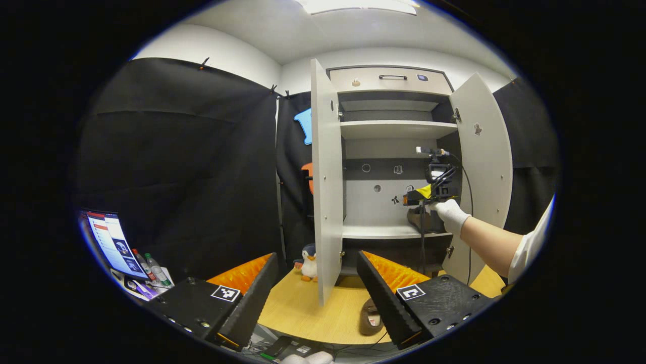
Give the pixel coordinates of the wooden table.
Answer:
(302, 308)

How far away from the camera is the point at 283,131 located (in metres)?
1.052

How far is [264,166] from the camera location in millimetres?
971

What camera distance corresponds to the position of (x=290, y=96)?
104.6cm

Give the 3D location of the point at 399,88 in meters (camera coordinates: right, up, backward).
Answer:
(0.268, 0.375, -0.416)

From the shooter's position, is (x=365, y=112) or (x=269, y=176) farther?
(x=269, y=176)

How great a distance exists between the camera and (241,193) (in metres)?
0.824

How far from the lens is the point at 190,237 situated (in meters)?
0.526

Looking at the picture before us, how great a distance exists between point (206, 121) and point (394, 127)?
0.831 meters

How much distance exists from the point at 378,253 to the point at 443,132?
0.667 metres

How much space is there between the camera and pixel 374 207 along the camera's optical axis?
73.6 cm

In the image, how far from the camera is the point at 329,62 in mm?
1257

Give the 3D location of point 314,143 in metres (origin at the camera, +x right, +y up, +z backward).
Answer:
(-0.014, 0.086, -0.286)

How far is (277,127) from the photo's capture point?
1.048 m

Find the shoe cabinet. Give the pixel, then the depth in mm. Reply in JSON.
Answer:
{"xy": [399, 128], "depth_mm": 507}

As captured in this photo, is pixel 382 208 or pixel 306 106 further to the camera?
pixel 306 106

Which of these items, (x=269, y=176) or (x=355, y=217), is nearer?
(x=355, y=217)

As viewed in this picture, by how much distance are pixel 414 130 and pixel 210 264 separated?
1.166 m

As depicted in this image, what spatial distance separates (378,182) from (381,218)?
0.192 m
